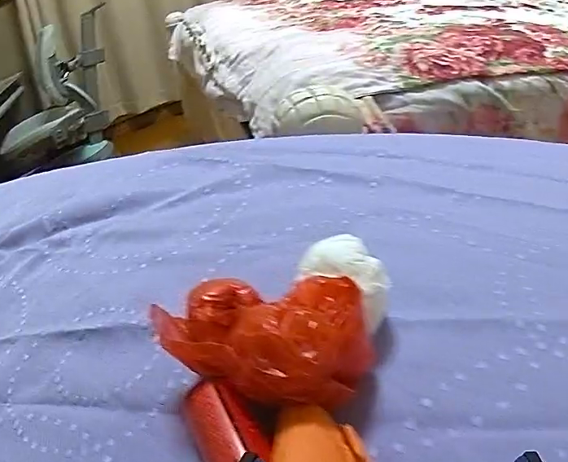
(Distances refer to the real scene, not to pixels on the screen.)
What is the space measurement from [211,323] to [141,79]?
2.81 meters

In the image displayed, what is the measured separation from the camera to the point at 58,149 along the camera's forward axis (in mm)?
2056

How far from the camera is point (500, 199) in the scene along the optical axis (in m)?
0.27

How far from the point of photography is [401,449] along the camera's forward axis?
0.15 m

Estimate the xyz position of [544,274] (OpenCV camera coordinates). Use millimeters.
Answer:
(121, 17, 212)

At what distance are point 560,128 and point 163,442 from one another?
0.63 metres

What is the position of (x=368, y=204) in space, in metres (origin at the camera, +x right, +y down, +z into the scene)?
(0.049, -0.016, 0.293)

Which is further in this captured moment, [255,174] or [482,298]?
[255,174]

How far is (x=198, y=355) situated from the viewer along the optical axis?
17.2 centimetres

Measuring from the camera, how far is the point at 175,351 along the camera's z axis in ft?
0.58

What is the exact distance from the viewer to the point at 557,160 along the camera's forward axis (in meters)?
0.31

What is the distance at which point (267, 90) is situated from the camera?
56.8 cm

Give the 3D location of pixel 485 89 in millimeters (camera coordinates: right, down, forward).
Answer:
(228, -178, 552)

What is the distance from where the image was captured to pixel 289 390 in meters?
0.15

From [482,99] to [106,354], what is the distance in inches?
19.68

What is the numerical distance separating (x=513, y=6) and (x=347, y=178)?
822 mm

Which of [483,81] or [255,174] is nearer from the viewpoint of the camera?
[255,174]

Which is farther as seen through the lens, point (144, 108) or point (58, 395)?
point (144, 108)

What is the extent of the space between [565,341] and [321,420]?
0.11 meters

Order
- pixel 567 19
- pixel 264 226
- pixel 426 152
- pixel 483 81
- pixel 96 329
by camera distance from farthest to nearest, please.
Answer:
1. pixel 567 19
2. pixel 483 81
3. pixel 426 152
4. pixel 264 226
5. pixel 96 329

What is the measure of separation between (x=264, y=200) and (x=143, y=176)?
0.445 ft

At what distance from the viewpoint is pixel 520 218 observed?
25.3cm

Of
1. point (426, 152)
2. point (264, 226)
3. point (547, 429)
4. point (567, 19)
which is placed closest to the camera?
point (547, 429)
